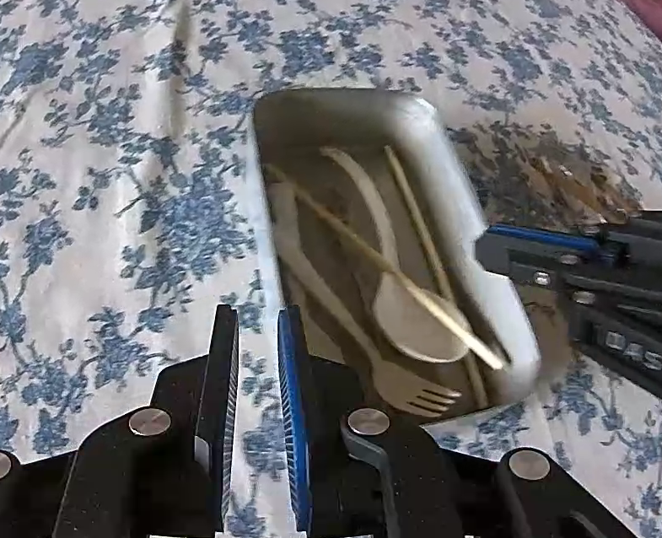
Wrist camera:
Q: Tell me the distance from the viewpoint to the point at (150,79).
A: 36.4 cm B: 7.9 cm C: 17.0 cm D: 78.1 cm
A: A
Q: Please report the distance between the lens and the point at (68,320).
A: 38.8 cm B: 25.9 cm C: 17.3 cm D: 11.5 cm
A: B
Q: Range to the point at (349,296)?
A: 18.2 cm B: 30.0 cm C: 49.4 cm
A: B
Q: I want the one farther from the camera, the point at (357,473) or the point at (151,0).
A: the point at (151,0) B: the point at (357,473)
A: A
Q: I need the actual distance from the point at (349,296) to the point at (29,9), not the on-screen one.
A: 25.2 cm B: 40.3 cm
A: B
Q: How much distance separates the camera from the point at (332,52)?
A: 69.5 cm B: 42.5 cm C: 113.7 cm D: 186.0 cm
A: B
